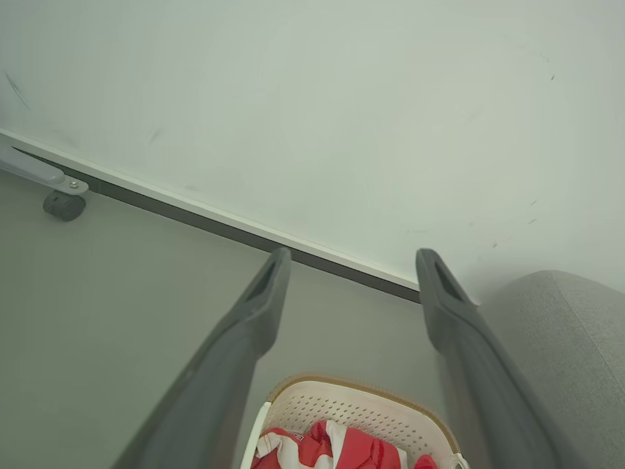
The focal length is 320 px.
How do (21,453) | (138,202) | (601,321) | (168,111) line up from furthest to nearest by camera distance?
(138,202) → (168,111) → (601,321) → (21,453)

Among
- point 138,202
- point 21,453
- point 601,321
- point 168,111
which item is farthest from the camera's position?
point 138,202

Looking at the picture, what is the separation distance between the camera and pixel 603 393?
37.0 cm

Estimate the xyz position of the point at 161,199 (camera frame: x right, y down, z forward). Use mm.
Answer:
(-305, -71, 680)

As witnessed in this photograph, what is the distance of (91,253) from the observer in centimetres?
59.5

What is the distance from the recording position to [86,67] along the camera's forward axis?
558 millimetres

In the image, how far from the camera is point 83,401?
43.2cm

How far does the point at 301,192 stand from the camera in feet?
2.135

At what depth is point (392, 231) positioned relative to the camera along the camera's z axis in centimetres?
68.2

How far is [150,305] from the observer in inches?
22.27

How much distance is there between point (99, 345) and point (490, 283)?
0.808 m

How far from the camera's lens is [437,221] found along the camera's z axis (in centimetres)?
65.5

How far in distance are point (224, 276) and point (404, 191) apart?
406mm

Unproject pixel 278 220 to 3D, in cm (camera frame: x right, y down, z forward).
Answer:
(-6.9, -3.1, 69.6)

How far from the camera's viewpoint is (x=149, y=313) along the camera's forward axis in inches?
21.82

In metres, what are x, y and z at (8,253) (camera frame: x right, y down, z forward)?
(-0.490, 0.031, 0.540)

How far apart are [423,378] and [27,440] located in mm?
646

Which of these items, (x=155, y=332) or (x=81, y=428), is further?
(x=155, y=332)

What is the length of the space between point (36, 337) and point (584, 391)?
0.794 metres

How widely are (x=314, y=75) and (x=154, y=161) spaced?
1.151 feet

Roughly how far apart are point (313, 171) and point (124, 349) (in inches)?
17.12

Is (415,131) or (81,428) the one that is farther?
(415,131)

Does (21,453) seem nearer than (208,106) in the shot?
Yes
